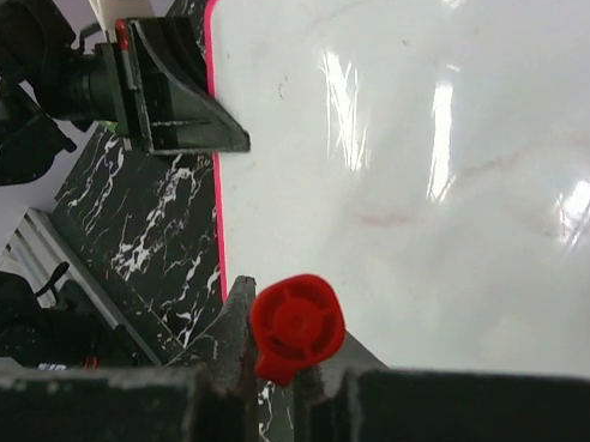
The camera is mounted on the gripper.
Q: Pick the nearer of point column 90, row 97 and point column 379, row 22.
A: Point column 379, row 22
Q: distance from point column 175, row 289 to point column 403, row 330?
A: 0.302 m
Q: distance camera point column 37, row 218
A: 0.737 m
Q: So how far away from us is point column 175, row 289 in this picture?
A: 0.524 m
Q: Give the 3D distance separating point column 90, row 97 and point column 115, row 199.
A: 0.280 m
